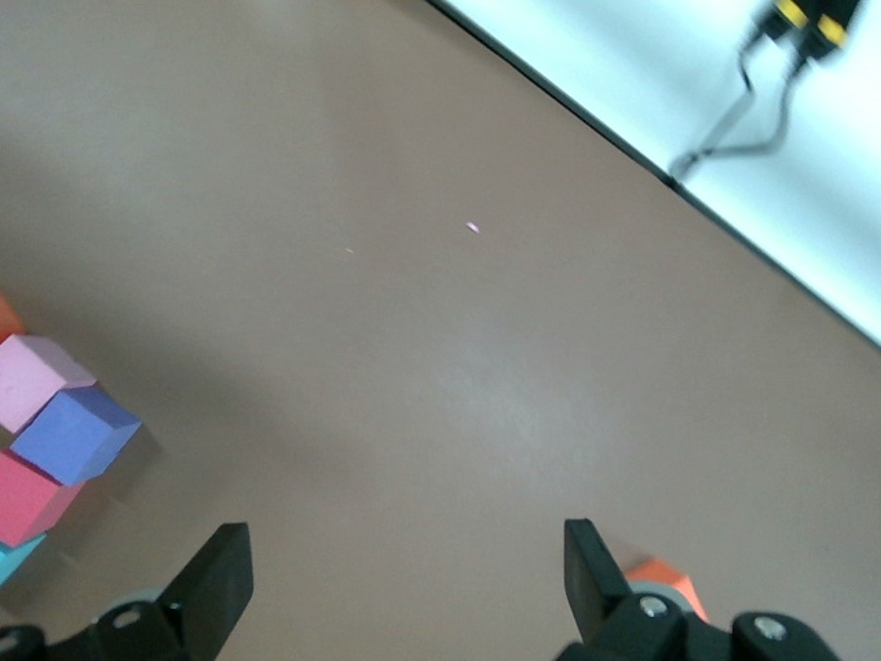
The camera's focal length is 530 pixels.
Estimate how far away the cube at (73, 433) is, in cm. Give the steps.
Real span ≈ 7.6 cm
Endpoints: (43, 409), (110, 462)
Apparent span = √((110 - 43)² + (462 - 409)²) = 85 px
Distance from the camera = focal length × real span / apparent span = 530 × 7.6 / 85 = 47.4 cm
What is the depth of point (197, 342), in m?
0.536
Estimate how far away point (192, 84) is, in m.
0.555
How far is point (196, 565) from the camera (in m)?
0.123
